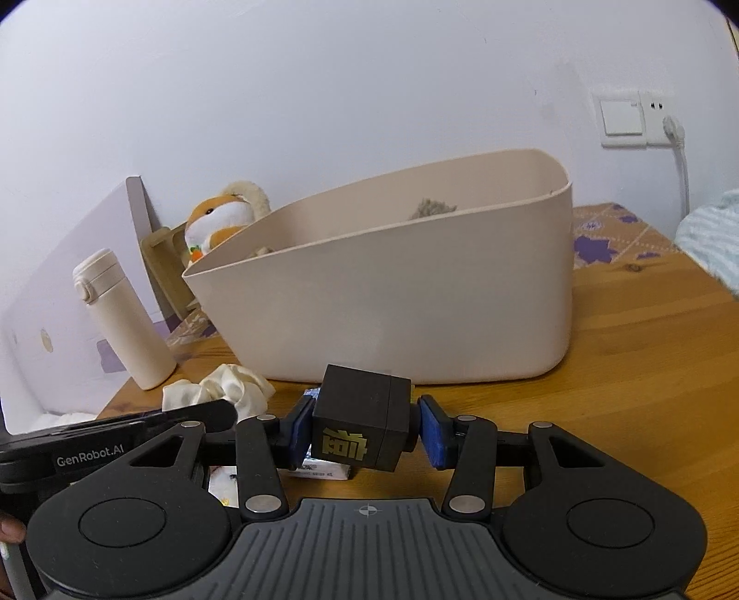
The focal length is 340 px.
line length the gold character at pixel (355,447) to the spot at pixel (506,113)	47.2 centimetres
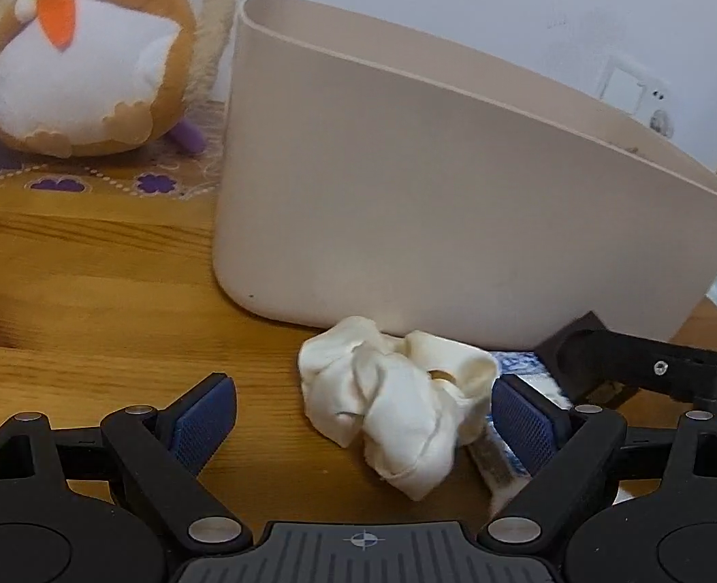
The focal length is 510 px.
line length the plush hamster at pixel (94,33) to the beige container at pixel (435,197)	20.1 centimetres
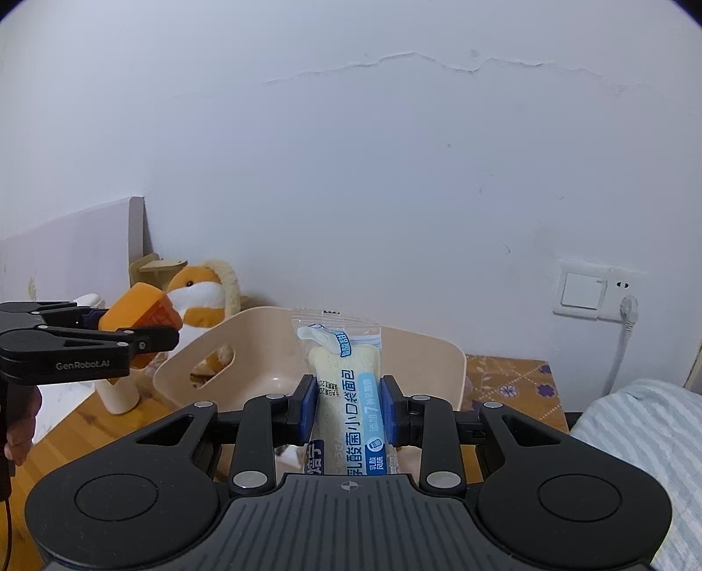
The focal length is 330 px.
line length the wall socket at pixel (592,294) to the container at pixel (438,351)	29.8 centimetres
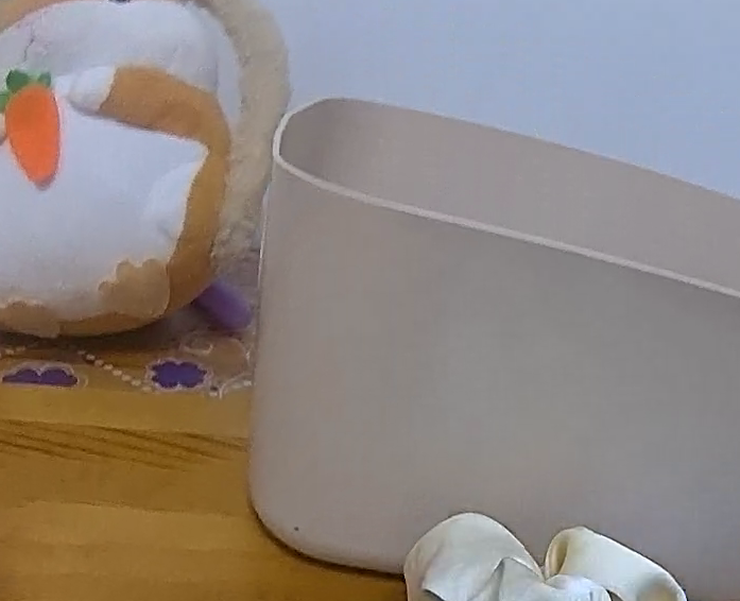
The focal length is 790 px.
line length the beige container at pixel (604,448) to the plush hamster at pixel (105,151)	22.0 centimetres
